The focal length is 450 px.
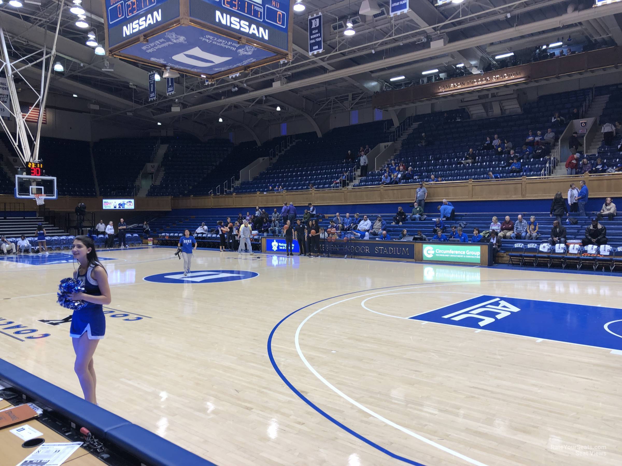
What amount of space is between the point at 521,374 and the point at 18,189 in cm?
1933

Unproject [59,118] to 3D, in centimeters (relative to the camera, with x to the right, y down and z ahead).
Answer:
(-1974, -904, 3569)

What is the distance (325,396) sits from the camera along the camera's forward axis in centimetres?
439

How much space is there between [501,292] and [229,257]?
12.4 metres

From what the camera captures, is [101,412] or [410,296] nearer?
[101,412]

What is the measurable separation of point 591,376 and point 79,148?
38.9m

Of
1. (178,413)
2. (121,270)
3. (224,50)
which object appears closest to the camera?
(178,413)

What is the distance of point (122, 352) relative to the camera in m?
5.91

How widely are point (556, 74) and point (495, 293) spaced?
15.4 meters

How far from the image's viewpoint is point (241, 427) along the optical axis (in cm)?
374

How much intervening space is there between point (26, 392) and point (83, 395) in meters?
1.42

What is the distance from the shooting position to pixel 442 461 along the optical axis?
10.5ft

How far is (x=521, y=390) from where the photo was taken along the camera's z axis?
4.54 meters

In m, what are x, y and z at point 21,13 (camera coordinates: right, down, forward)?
(-13.13, -9.97, 20.61)

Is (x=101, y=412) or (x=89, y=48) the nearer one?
(x=101, y=412)

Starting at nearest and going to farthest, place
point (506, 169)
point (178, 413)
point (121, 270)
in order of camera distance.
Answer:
point (178, 413), point (121, 270), point (506, 169)

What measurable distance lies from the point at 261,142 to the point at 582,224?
26.9m

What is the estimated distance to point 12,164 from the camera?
32094mm

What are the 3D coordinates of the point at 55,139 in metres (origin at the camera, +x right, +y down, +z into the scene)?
(-19.80, -7.28, 35.19)

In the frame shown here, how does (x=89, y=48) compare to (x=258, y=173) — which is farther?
(x=258, y=173)

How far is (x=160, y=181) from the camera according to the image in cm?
3662

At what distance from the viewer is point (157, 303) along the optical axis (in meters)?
9.44

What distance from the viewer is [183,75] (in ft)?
89.2
